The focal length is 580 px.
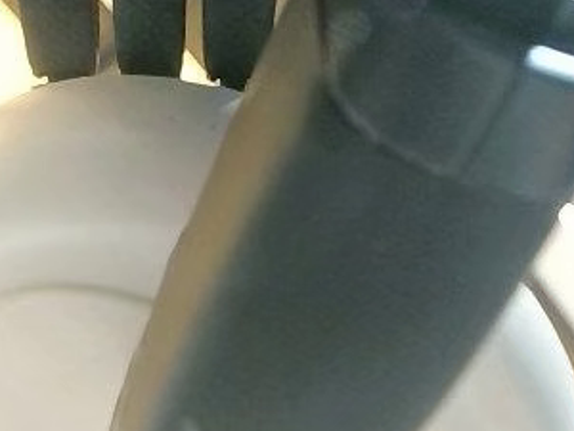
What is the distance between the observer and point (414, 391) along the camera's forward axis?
0.219ft

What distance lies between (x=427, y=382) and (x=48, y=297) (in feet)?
0.248

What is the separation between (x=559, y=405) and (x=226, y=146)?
9.6 centimetres

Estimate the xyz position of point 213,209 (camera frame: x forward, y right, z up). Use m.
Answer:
(0.065, -0.008, 0.001)

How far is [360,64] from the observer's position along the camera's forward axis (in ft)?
0.162

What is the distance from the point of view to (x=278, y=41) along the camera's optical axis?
5.7 cm

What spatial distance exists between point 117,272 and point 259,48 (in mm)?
53

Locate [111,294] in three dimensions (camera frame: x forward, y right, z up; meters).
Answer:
(0.110, -0.033, -0.015)

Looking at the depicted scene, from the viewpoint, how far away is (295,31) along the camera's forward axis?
54mm

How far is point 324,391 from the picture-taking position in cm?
6.6

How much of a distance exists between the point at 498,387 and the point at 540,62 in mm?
78

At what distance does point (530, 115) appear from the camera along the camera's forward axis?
0.050 metres

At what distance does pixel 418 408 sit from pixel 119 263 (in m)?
0.060

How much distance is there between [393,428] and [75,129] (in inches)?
2.80

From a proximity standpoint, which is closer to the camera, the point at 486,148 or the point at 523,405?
the point at 486,148

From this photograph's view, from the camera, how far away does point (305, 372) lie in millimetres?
65

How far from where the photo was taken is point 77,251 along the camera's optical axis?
0.105 meters

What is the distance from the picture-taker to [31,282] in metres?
0.110

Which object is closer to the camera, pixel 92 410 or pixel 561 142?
pixel 561 142

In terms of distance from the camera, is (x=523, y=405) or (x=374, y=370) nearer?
(x=374, y=370)

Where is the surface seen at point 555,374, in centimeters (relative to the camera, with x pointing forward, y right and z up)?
(12.5, 5.2, -3.0)
